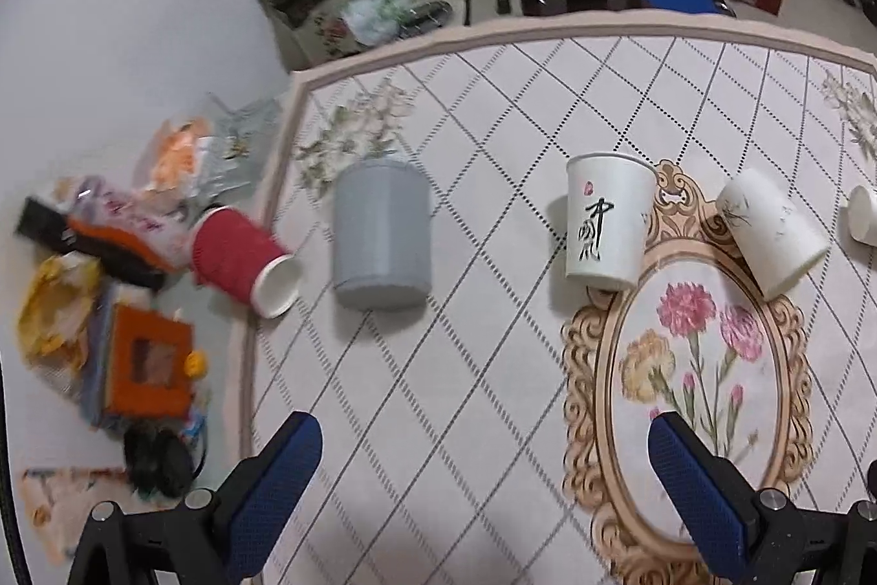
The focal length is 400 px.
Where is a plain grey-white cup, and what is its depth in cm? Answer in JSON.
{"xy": [381, 196], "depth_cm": 27.9}
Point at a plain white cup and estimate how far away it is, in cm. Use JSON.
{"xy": [610, 193], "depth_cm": 25.2}
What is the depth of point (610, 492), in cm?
25.8
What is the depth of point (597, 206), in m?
0.255
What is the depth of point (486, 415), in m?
0.294
